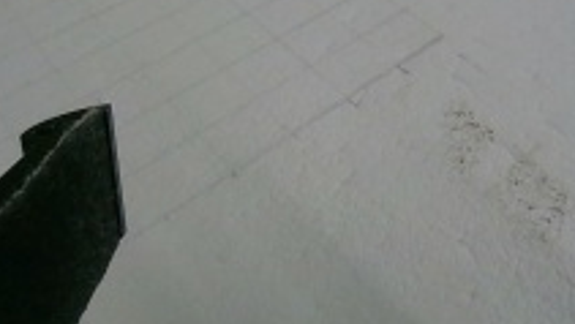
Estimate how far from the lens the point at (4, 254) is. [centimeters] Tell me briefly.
The point at (4, 254) sits 6.8 cm from the camera.

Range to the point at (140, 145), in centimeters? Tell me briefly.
The point at (140, 145) is at a depth of 19.2 cm.

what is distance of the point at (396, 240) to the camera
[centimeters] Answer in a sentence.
Measured from the camera, the point at (396, 240) is 16.8 cm away.

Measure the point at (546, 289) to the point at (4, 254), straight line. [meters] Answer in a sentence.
A straight line from the point at (546, 289) to the point at (4, 254) would be 0.135 m long.

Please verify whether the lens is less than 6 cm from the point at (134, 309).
No

